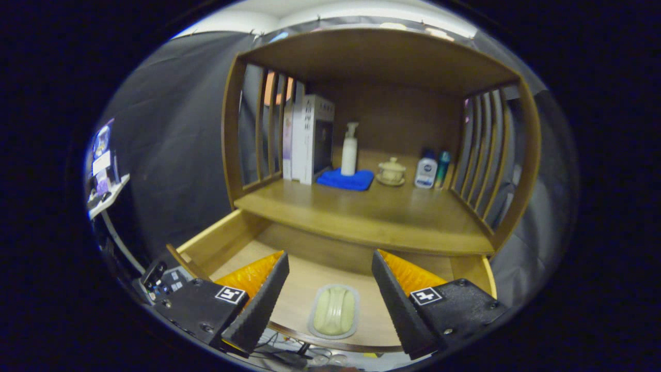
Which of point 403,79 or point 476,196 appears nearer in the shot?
point 476,196

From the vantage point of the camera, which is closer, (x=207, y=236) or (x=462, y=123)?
(x=207, y=236)

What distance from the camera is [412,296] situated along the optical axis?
0.062 m

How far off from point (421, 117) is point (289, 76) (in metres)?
0.426

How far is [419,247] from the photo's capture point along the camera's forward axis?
0.205 meters

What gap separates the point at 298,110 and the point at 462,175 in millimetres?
512

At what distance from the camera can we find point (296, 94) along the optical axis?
0.443m

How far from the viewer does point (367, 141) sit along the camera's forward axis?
0.505 meters

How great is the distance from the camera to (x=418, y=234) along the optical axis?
23.6 centimetres

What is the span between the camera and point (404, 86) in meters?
0.388

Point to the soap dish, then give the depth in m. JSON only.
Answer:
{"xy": [334, 311], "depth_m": 0.186}

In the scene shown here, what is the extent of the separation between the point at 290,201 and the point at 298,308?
0.243 meters

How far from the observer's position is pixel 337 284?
0.250 meters

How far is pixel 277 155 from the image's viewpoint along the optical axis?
0.456m

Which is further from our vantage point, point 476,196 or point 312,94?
point 312,94

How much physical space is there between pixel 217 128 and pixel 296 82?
0.813 m

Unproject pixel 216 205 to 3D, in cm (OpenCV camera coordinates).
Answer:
(-90.9, 15.4, 102.9)

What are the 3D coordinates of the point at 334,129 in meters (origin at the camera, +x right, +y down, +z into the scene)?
(-0.001, -0.220, 0.517)
